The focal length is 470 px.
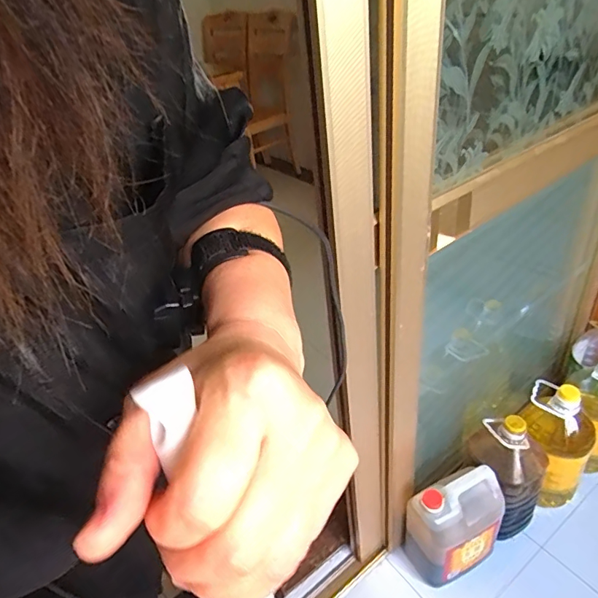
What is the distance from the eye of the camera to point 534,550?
111.5cm

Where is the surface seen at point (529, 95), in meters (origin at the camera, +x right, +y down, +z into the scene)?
(0.373, -0.331, 0.763)

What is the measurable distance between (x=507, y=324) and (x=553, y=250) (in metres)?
0.270

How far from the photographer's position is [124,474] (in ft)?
0.505

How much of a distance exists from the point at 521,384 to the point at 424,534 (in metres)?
0.684

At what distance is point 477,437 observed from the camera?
3.610 ft

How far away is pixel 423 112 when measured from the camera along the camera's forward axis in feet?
1.912

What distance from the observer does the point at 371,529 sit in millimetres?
1048

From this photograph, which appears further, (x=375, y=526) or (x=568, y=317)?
(x=568, y=317)

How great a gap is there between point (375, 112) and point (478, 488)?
78.9 cm

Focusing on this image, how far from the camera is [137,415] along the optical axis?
0.168 meters

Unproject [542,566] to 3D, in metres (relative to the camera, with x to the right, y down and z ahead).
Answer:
(0.562, 0.616, 1.082)

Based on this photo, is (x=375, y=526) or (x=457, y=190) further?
(x=375, y=526)

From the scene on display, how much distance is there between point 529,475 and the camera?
1.017m

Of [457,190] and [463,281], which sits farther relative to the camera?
[463,281]

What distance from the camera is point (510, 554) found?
1115mm

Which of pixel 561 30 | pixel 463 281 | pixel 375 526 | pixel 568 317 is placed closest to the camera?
pixel 561 30

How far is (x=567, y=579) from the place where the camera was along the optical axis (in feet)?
3.456

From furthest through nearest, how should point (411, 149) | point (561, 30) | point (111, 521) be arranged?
point (561, 30) > point (411, 149) > point (111, 521)

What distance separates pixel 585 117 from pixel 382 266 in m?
0.561

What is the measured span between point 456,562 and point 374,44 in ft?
3.293

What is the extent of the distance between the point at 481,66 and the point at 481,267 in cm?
90.6

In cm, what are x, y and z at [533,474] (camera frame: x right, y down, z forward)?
(51.1, 38.2, 102.4)
